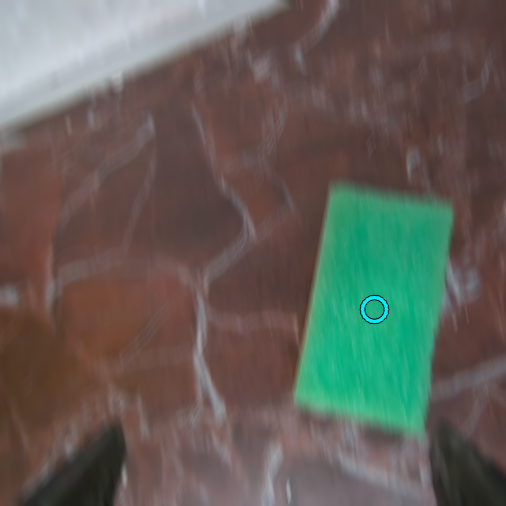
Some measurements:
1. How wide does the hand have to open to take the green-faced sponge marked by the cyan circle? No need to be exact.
68 mm
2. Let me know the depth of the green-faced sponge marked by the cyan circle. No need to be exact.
169 mm
